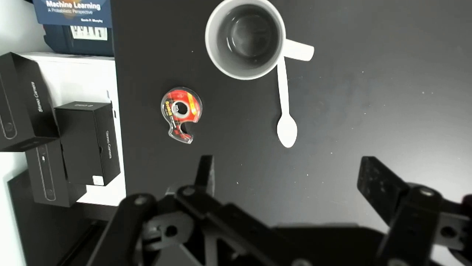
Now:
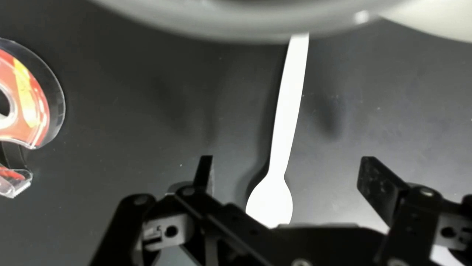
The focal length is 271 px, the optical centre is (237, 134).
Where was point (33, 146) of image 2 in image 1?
[195, 121]
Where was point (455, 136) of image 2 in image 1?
[357, 81]
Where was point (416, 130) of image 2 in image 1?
[339, 83]
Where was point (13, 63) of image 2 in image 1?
[187, 93]
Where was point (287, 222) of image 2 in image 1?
[296, 135]
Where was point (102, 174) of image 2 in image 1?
[218, 130]
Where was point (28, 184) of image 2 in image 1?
[192, 139]
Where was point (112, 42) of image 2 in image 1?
[215, 79]
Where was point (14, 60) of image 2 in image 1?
[187, 93]
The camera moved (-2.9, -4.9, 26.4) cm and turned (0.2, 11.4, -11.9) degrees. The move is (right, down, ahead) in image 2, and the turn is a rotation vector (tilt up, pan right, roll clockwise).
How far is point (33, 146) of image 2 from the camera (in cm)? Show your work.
In image 1: (195, 121)
Lens distortion: small
Corrected for the turn = (195, 121) rotated by (-0.2, -11.4, 11.9) degrees = (141, 107)
Shift in x = 141 - 33 = 108 px
Pixels from centre = 141 - 237 = -96 px
Depth = (focal length * move right - pixels from centre * move ahead) / shift = (271 * (-2.9) - (-96) * 26.4) / 108 = (-785.9 - (-2534.4)) / 108 = 1748.5 / 108 = 16.2 cm
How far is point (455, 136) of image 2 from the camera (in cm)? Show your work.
In image 1: (357, 81)
Lens distortion: small
Corrected for the turn = (357, 81) rotated by (-0.2, -11.4, 11.9) degrees = (305, 104)
Shift in x = 305 - 455 = -150 px
Pixels from centre = 305 - 237 = 68 px
Depth = (focal length * move right - pixels from centre * move ahead) / shift = (271 * (-2.9) - 68 * 26.4) / (-150) = (-785.9 - 1795.2) / (-150) = -2581.1 / (-150) = 17.2 cm
